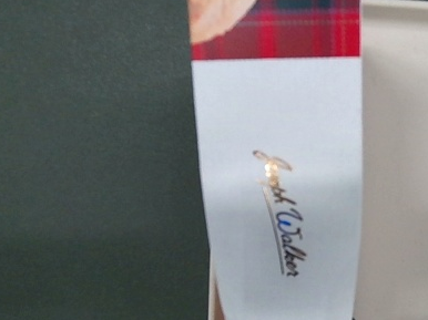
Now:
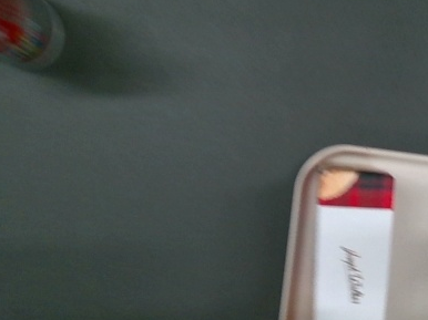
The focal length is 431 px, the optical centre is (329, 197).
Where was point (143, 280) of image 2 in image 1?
[27, 231]
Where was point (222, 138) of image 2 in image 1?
[121, 5]
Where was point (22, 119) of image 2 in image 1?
out of view
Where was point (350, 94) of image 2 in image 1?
out of view
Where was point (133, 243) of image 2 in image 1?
[6, 175]
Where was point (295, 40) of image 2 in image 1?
out of view
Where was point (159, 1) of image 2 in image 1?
out of view
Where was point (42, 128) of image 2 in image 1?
out of view
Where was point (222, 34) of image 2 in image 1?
out of view
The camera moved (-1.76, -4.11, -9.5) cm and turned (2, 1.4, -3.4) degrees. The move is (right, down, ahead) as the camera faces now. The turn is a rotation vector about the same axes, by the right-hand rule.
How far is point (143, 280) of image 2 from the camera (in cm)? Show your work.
In image 1: (27, 231)
Lens distortion: small
Corrected for the turn = (27, 231) rotated by (-2, -1.4, 3.4) degrees = (8, 228)
Shift in x = 8 - 143 = -135 px
Pixels from centre = 8 - 329 = -321 px
Depth = (focal length · move right - pixels from centre · move ahead) / shift = (431 · (-1.76) - (-321) · (-9.5)) / (-135) = (-758.56 - 3049.5) / (-135) = -3808.06 / (-135) = 28.2 cm
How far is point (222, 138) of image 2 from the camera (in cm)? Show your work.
In image 1: (121, 5)
Lens distortion: small
Corrected for the turn = (121, 5) rotated by (-2, -1.4, 3.4) degrees = (123, 8)
Shift in y = 8 - 138 = -130 px
Pixels from centre = 8 - 197 = -189 px
Depth = (focal length · move down - pixels from centre · move ahead) / shift = (431 · (-4.11) - (-189) · (-9.5)) / (-130) = (-1771.41 - 1795.5) / (-130) = -3566.91 / (-130) = 27.4 cm
